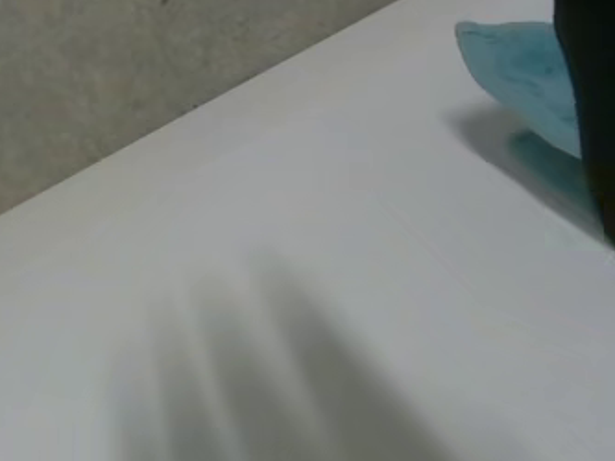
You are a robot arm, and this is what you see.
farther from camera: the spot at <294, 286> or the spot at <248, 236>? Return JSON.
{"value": "spot at <248, 236>"}

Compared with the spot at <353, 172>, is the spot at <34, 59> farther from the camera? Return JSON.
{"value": true}

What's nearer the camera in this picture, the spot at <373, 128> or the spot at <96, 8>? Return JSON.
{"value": "spot at <373, 128>"}

